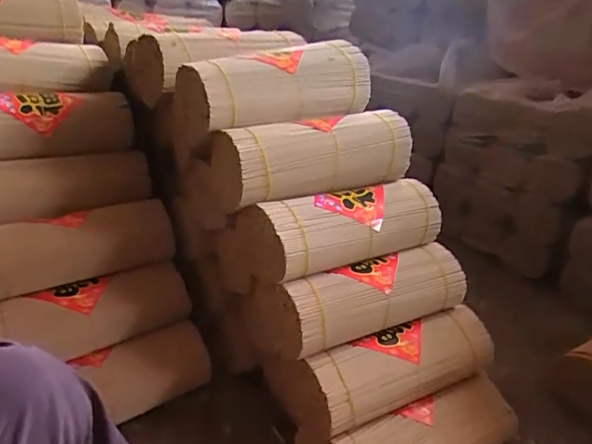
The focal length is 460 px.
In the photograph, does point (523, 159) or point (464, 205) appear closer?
point (523, 159)

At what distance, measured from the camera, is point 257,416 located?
77.1 centimetres

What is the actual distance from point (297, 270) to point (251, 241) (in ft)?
0.33

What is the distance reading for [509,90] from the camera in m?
1.36

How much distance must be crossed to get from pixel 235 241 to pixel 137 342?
246 mm

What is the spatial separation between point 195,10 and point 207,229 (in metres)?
1.14

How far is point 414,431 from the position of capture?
2.303ft

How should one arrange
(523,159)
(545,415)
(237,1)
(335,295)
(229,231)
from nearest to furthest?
(335,295), (229,231), (545,415), (523,159), (237,1)

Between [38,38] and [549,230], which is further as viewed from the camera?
[549,230]

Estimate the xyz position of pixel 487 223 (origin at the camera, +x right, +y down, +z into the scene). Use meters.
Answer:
(0.555, 0.003, 1.335)

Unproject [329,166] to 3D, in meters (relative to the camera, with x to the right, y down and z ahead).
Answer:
(0.054, -0.089, 0.731)

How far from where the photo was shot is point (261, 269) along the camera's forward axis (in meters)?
0.72

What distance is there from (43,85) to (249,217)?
50.2cm

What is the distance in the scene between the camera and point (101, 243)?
0.83 m

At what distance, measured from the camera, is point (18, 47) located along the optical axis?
848 millimetres

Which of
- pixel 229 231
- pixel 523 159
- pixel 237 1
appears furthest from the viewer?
pixel 237 1

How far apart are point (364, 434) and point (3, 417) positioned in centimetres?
52.2

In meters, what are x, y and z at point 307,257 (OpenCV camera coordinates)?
(0.017, 0.051, 0.663)

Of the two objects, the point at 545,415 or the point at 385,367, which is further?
the point at 545,415

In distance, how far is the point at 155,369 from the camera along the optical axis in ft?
2.55

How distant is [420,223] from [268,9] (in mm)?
1655

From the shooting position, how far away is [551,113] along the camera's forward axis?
1.25m

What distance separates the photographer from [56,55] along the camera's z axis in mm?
916
